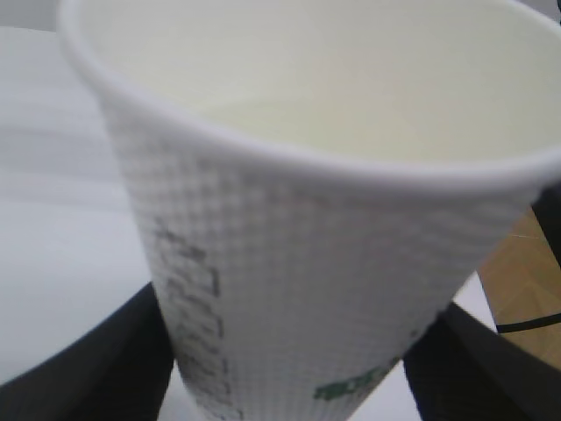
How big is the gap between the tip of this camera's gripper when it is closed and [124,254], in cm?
19.3

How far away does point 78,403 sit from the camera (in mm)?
66

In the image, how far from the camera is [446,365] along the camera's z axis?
0.293ft

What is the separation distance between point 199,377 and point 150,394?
11mm

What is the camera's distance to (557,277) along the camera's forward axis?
124.5cm

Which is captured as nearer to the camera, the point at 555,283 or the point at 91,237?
the point at 91,237

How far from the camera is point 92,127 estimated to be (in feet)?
1.298

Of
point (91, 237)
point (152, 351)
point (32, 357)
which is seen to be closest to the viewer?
point (152, 351)

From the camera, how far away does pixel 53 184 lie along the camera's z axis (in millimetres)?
330

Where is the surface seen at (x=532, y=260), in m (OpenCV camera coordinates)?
(0.748, 0.192, 1.293)

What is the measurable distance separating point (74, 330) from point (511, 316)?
45.85 inches

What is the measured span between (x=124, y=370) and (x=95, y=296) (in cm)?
18.9

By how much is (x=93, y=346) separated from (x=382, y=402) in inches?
7.63

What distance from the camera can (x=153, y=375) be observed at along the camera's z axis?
10.1cm

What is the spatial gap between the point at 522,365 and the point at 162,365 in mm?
78

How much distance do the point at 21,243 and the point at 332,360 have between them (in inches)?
10.50

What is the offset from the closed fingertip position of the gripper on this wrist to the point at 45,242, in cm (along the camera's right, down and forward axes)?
(-15.6, -0.5, 16.4)

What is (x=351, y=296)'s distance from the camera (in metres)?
0.070

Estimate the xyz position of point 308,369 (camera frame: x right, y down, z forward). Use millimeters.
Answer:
(5, 34, 85)

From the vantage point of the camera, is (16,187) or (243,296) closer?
(243,296)

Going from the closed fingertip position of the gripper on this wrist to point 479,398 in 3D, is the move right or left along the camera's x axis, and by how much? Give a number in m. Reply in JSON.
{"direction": "right", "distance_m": 0.032}

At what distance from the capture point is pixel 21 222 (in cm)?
29.6

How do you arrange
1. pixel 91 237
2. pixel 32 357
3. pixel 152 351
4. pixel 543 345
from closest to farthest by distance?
pixel 152 351
pixel 32 357
pixel 91 237
pixel 543 345

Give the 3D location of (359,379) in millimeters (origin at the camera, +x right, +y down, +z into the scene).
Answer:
(17, 38, 91)

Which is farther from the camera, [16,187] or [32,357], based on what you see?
[16,187]

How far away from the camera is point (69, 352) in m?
0.082

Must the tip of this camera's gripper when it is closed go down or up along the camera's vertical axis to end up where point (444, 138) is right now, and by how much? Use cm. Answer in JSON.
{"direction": "up", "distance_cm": 5.0}
